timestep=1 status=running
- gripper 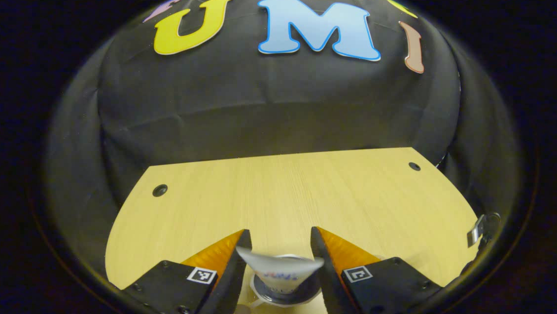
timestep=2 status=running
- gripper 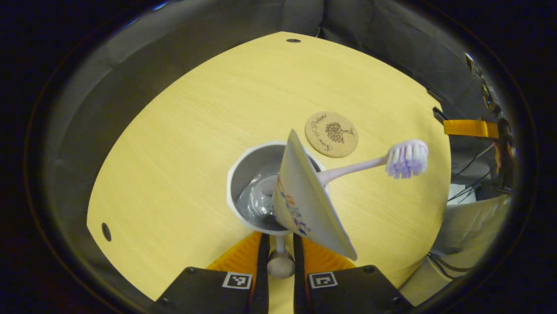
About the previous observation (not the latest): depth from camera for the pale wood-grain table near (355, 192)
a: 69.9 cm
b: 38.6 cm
b
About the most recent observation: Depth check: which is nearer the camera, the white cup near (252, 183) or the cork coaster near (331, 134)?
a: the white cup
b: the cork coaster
a
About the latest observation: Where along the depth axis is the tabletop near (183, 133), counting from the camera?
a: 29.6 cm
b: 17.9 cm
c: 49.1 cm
a
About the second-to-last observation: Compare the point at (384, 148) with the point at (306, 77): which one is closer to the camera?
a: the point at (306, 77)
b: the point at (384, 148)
a
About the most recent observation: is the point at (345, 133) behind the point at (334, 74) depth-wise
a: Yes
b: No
b
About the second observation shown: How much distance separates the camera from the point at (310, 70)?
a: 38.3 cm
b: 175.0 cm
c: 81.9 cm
a
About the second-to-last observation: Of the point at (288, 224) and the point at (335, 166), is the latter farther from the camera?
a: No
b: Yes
b
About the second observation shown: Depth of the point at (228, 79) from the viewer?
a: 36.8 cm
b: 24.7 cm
a
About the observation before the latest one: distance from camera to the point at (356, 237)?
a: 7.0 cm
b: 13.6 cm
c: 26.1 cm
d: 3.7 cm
c
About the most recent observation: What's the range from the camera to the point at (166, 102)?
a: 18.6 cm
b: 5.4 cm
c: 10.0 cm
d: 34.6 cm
d
